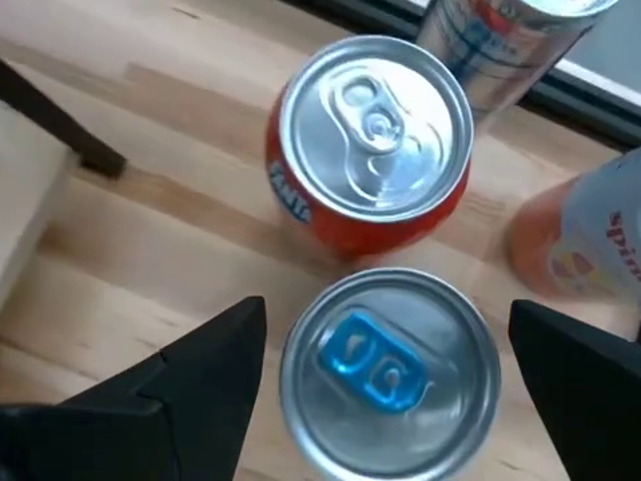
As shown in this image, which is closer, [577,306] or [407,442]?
[407,442]

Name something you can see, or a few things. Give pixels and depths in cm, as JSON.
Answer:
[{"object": "orange can", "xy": [370, 127], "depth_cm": 11.3}]

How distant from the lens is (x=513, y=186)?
0.804 feet

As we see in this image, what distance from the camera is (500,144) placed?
0.25 metres

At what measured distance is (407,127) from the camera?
11.5 centimetres

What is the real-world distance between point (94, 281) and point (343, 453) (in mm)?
184

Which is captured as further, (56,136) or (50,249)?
(50,249)

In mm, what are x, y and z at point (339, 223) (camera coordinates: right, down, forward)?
(6, -5, 118)

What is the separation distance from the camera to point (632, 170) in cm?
13.8

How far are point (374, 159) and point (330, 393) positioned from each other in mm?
59

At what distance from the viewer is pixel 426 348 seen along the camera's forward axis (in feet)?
0.33

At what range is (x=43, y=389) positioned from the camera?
0.733ft

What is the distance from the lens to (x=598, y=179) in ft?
0.53

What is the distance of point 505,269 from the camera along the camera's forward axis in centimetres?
23.8

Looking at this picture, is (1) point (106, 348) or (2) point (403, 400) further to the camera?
(1) point (106, 348)

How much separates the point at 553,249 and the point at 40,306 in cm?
25.2

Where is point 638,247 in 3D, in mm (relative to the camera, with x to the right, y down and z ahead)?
(104, 2, 132)

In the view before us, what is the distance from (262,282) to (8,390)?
5.20 inches
